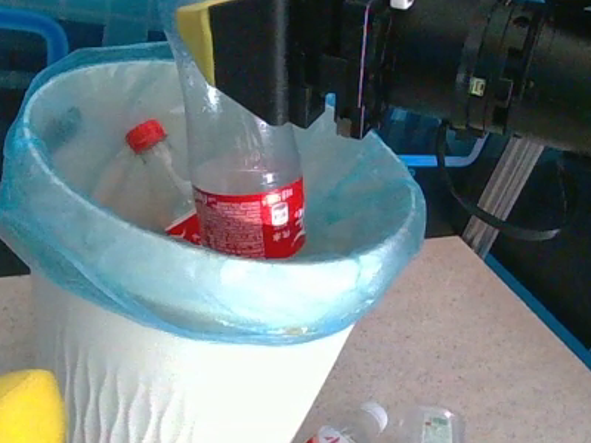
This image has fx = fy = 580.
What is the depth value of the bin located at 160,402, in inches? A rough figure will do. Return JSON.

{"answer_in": 14}

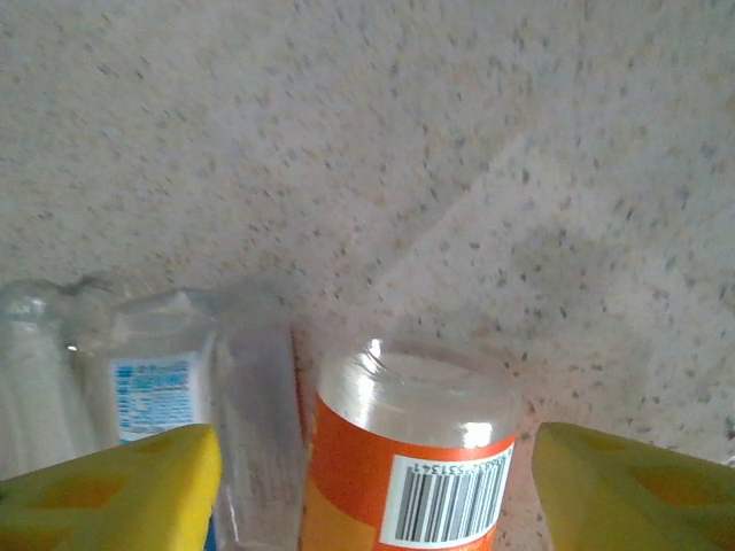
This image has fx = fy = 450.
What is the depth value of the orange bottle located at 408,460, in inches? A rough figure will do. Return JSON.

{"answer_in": 4}

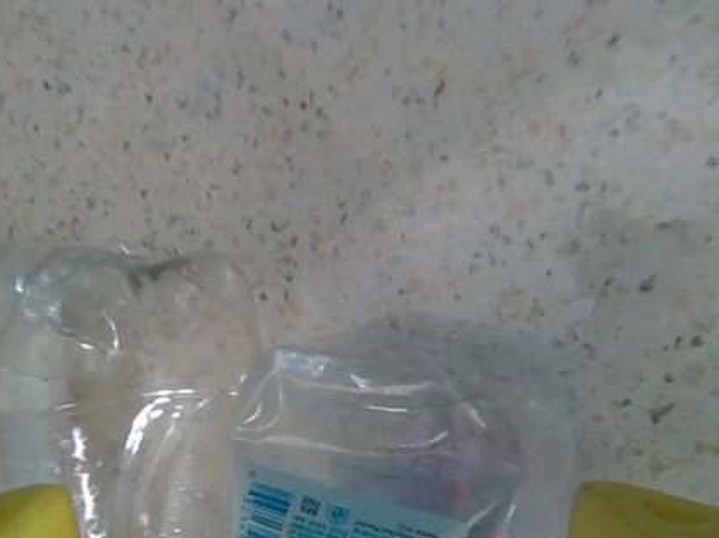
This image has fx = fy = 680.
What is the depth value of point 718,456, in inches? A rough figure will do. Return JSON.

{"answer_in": 5}

